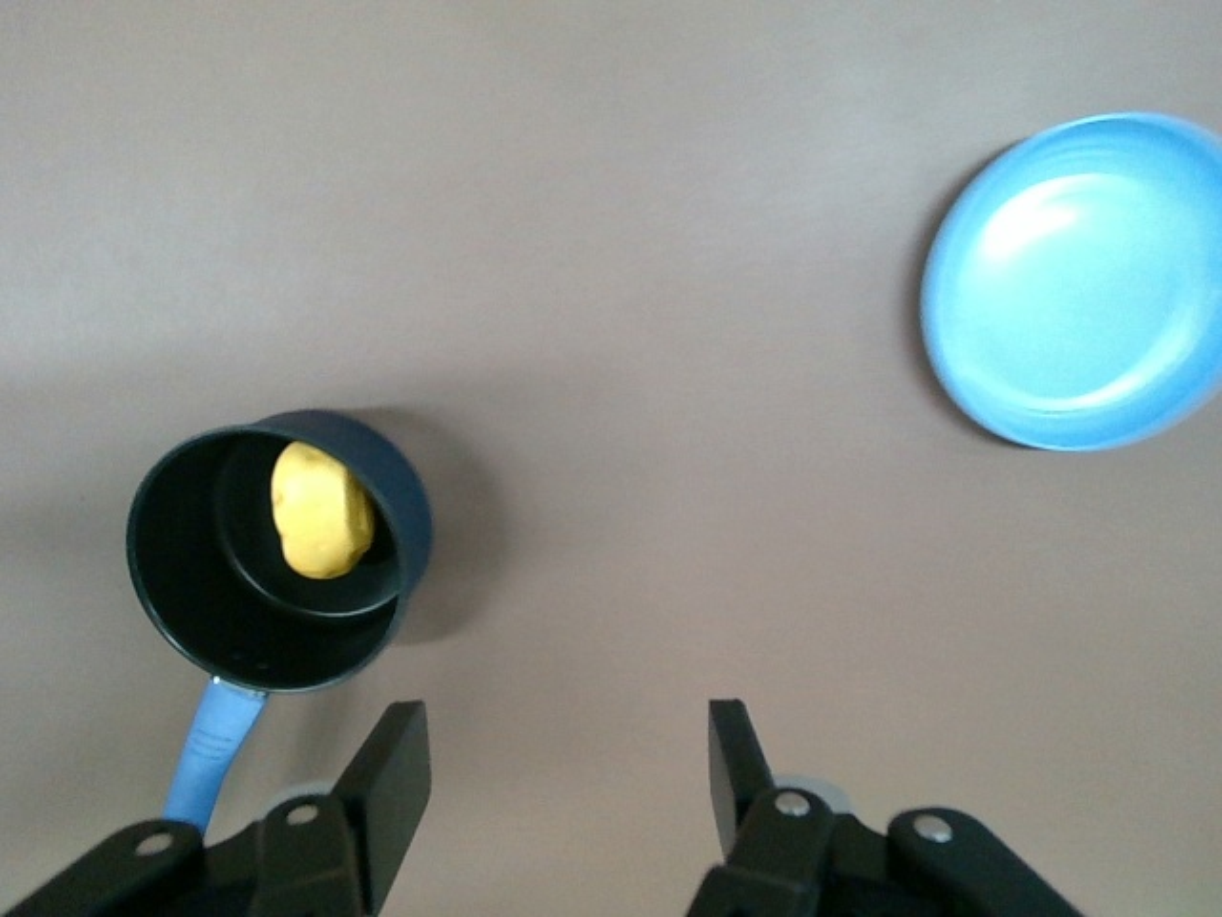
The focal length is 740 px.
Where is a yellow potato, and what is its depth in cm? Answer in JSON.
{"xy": [319, 505], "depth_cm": 46.4}
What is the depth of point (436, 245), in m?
0.469
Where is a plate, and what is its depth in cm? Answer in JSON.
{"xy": [1072, 287], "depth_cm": 45.7}
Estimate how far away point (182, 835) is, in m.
0.105
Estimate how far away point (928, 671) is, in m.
0.528
